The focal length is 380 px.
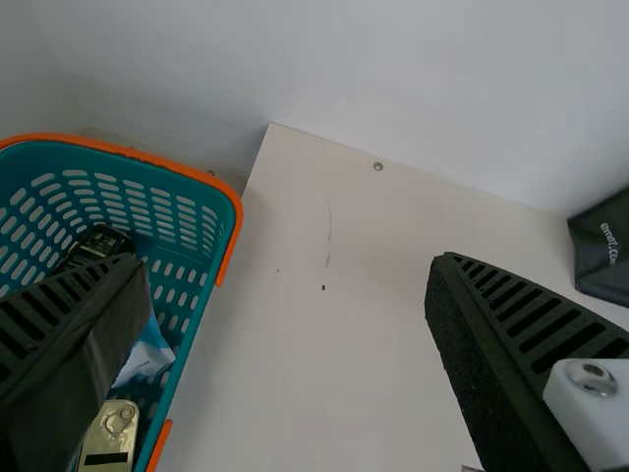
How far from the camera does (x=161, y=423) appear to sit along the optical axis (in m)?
0.307

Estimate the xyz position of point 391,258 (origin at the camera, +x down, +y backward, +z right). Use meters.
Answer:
(0.037, -0.502, 0.101)

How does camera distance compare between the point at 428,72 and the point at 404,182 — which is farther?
the point at 404,182

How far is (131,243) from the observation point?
535 mm

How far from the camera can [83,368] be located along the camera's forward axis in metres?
0.079

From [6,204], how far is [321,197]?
1.187 ft

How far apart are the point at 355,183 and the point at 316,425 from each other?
312 millimetres

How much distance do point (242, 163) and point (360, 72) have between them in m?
0.270

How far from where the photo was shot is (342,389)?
0.414 meters

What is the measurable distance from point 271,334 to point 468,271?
0.351 metres

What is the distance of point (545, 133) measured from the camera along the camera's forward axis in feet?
1.586

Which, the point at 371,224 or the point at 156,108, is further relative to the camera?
the point at 156,108

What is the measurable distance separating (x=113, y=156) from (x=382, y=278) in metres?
0.353

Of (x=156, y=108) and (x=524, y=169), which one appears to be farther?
(x=156, y=108)

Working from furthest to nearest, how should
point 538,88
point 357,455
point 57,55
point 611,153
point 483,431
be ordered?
point 57,55 → point 611,153 → point 538,88 → point 357,455 → point 483,431

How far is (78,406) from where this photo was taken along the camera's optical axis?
7.9cm

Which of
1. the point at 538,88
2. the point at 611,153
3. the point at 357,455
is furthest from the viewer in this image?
the point at 611,153

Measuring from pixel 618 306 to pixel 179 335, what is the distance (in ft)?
2.068

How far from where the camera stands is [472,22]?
394mm

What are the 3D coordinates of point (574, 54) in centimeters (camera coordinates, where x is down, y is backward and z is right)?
(-18.4, -39.8, 27.3)

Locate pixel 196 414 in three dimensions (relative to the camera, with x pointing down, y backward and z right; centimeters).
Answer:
(18.1, -37.4, -11.6)

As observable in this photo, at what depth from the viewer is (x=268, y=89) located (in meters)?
0.517

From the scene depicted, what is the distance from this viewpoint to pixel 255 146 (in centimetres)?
61.3
